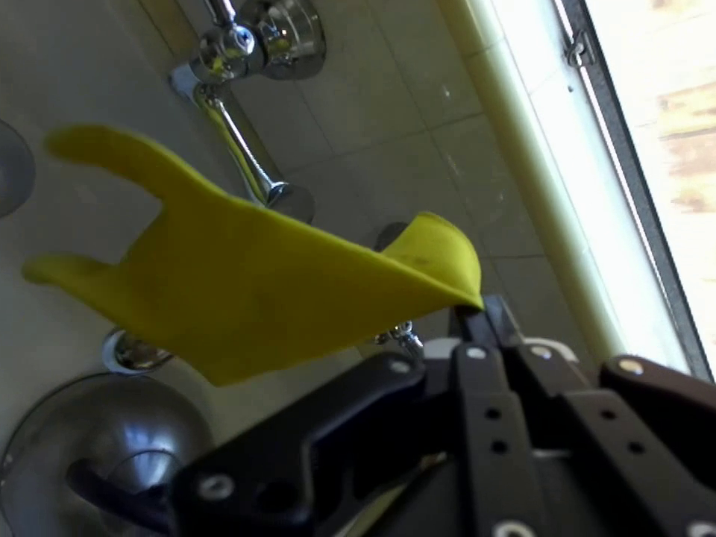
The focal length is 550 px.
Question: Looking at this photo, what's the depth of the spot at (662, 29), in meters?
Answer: About 1.528 meters.

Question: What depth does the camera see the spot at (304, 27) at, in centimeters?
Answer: Depth: 38.9 centimeters.

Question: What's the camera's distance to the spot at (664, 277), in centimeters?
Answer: The depth is 57.0 centimeters.

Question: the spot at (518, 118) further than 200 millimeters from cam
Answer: Yep

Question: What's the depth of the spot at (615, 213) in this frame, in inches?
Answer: Around 19.9 inches.

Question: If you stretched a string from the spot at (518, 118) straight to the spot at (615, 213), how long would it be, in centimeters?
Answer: I'd say 23.1 centimeters.

